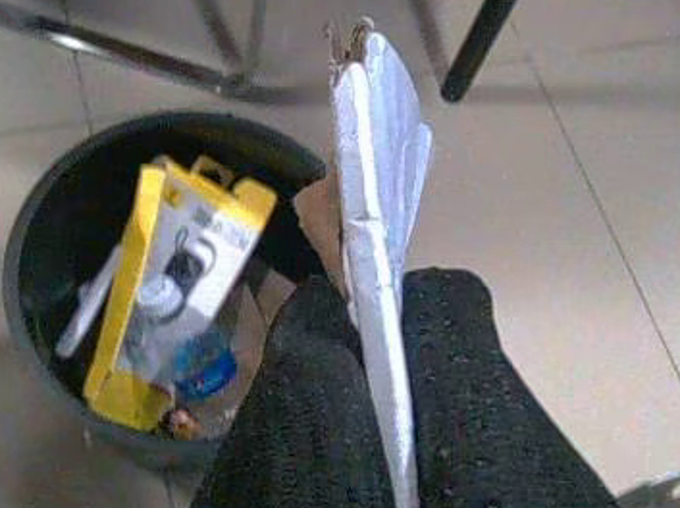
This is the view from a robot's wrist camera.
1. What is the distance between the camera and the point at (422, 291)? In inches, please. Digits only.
3.2
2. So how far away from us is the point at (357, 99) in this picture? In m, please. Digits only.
0.080
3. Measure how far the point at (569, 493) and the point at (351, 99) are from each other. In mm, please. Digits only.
42
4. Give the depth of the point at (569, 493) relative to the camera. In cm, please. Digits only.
6.2
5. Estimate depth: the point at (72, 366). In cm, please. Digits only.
59.8
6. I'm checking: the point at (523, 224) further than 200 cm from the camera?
No
